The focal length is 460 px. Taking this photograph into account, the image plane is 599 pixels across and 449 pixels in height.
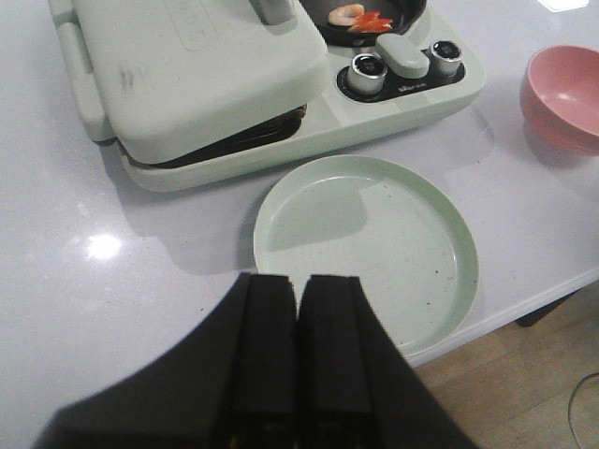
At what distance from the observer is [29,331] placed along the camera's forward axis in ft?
1.081

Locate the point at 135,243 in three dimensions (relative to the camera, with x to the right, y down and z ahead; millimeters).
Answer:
(-135, 33, 376)

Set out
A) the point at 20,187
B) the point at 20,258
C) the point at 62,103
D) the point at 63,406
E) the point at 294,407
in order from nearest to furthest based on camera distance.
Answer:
the point at 294,407 → the point at 63,406 → the point at 20,258 → the point at 20,187 → the point at 62,103

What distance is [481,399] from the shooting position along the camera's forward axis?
3.550ft

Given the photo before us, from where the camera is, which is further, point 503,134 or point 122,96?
point 503,134

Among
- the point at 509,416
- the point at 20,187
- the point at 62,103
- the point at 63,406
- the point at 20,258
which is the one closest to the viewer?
the point at 63,406

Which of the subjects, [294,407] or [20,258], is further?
[20,258]

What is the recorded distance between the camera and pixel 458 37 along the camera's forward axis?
1.573ft

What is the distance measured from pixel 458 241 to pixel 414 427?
35.3 cm

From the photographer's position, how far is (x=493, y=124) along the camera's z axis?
1.631 feet

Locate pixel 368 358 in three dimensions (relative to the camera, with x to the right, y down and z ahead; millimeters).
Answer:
(12, 28, 83)

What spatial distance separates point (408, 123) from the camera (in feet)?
1.418

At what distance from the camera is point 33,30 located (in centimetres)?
50.2

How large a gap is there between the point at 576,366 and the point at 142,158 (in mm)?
1230

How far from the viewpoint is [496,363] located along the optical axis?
3.723 feet

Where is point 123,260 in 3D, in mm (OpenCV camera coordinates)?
(-141, 45, 367)

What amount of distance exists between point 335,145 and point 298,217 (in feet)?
0.241

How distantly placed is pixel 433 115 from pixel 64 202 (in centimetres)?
34.1

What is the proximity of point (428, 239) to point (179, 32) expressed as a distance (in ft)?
0.868

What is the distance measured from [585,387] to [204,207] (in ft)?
3.782

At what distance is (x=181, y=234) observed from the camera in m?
0.385

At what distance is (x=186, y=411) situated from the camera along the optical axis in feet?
0.216

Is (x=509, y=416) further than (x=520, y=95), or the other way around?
(x=509, y=416)
